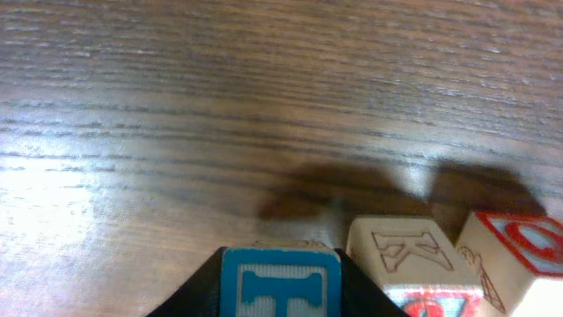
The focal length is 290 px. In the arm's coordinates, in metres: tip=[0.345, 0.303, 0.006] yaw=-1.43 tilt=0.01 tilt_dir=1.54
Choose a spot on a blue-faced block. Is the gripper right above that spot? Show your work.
Blue-faced block: at (280, 282)
Spot straight below the gripper: (278, 237)
Error right in the picture ≈ 0.001 m
Error up in the picture ≈ 0.013 m (measured in the arm's xy plane; from this camera angle, the point appears below the landing spot)
Picture right, in the arm's axes = (cos(yaw), sin(yaw)) = (cos(-1.43), sin(-1.43)) = (0.140, -0.990)
Picture up, in the arm's axes = (-sin(yaw), cos(yaw)) = (0.990, 0.140)
Move = error right × picture right + error up × picture up = 0.001 × (0.140, -0.990) + 0.013 × (0.990, 0.140) = (0.013, 0.001) m
Target = tip + move = (0.345, 0.303) + (0.013, 0.001) = (0.358, 0.304) m
Length of the move = √(0.013² + 0.001²) = 0.013 m
Lined up (within 0.02 m)? 0.013 < 0.02, so yes
